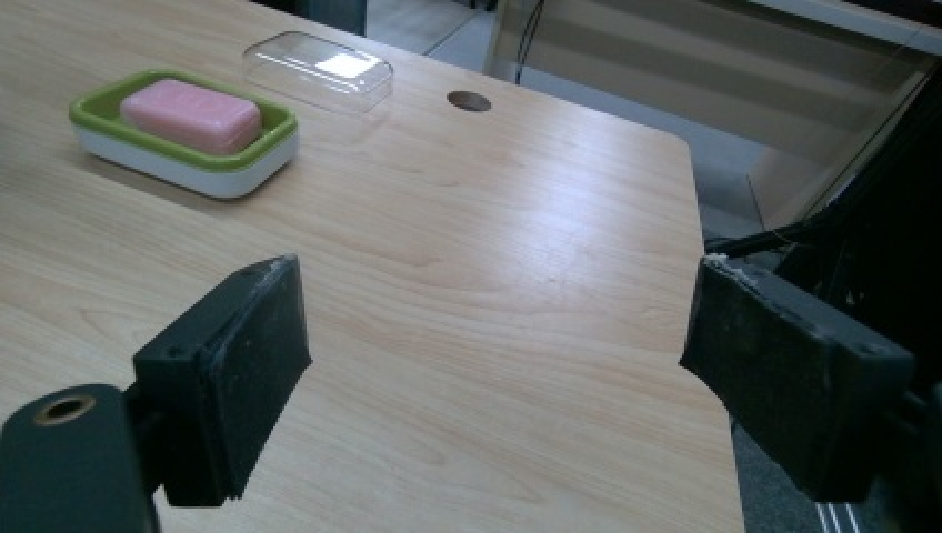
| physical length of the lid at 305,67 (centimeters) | 13.3 |
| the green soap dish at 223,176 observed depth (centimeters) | 31.0 |
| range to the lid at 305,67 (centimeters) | 44.9 |
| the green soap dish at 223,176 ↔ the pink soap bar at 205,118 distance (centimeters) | 4.8 |
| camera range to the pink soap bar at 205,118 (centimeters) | 32.3 |
